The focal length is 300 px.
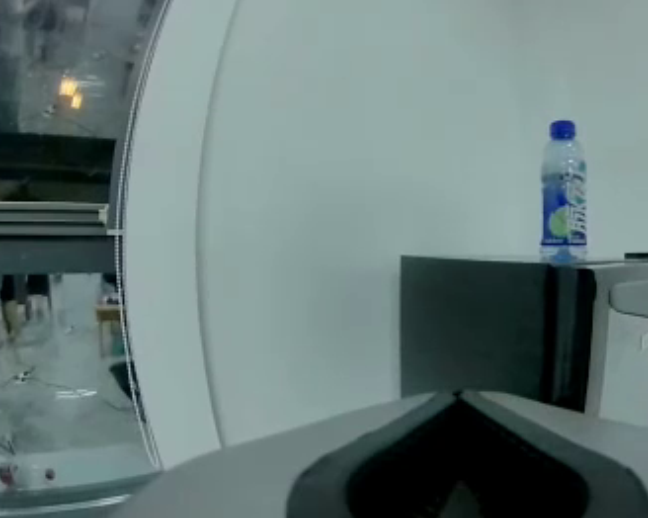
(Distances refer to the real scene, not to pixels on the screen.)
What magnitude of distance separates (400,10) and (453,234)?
1.849 feet

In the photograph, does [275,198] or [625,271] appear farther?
[275,198]

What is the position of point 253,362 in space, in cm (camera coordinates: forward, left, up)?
(48.9, 11.5, -16.1)

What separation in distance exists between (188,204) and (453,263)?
0.38 meters

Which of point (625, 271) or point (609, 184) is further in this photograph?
point (609, 184)

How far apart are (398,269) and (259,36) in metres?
0.50

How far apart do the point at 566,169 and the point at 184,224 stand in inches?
20.89

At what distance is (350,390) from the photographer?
1.835ft

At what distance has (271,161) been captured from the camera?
1.589 feet

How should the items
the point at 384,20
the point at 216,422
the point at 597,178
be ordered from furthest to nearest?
1. the point at 597,178
2. the point at 384,20
3. the point at 216,422

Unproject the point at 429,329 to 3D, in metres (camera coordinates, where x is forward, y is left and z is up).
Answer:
(0.465, -0.166, -0.119)

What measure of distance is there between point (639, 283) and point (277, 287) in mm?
471

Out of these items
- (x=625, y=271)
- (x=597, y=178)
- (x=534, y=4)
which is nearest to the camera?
(x=625, y=271)

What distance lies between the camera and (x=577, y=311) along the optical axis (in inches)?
7.92

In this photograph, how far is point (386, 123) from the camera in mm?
567

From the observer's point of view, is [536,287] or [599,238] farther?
[599,238]

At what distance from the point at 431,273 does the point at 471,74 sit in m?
0.63

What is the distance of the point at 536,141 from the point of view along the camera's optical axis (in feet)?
2.52

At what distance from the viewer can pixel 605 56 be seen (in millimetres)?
539

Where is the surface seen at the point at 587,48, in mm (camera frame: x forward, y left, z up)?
(588, -822, 743)

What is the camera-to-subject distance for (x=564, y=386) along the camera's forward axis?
0.698 ft

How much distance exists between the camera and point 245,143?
467 millimetres

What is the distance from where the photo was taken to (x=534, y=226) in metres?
0.79
